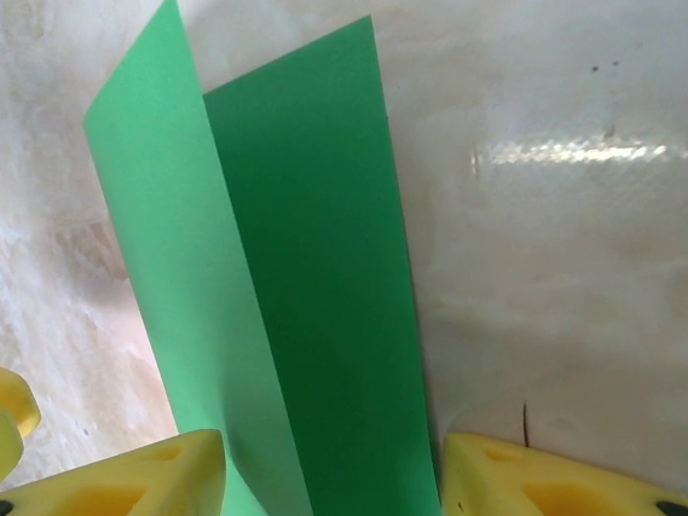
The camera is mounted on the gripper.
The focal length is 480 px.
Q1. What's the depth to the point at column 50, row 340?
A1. about 22.5 centimeters

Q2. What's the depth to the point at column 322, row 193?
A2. about 7.8 centimeters

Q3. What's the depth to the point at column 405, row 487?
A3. about 8.7 centimeters

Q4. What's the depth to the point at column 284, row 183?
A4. about 7.6 centimeters

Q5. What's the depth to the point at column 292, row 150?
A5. about 7.6 centimeters

